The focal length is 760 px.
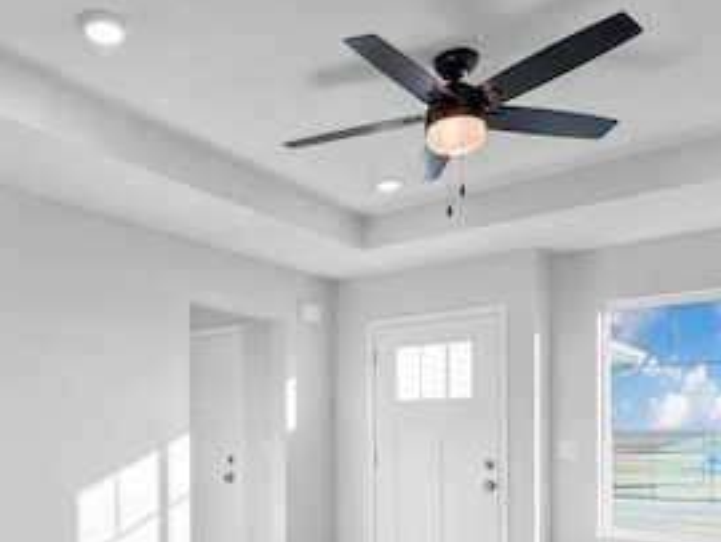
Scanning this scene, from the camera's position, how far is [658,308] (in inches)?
196

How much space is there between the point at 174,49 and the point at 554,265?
10.4 ft

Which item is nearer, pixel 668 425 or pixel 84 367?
pixel 84 367

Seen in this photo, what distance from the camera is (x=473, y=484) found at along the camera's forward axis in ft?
16.2

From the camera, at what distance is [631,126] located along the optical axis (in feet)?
12.3

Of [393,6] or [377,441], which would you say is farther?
[377,441]

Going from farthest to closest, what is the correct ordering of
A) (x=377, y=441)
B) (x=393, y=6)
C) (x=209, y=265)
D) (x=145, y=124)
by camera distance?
(x=377, y=441), (x=209, y=265), (x=145, y=124), (x=393, y=6)

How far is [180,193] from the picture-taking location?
367cm

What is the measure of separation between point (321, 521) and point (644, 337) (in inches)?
97.7

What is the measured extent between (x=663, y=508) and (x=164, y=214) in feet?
11.3

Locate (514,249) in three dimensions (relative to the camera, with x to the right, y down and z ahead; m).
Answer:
(0.93, -0.09, 5.03)

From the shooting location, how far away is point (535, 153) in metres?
4.02

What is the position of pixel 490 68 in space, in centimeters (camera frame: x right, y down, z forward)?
(45, -71, 310)

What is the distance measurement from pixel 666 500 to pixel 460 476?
122 cm

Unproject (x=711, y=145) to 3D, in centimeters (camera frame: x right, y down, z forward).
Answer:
(158, -52, 393)

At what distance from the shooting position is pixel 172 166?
11.5ft

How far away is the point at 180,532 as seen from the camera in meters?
4.12

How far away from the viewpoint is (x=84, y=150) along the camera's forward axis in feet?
10.2

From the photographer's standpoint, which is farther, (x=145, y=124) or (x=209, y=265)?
(x=209, y=265)

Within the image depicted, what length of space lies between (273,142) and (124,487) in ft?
6.30

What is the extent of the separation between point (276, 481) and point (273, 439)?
0.30 m

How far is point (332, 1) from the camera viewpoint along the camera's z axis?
102 inches

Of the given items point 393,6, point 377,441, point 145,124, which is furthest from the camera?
point 377,441
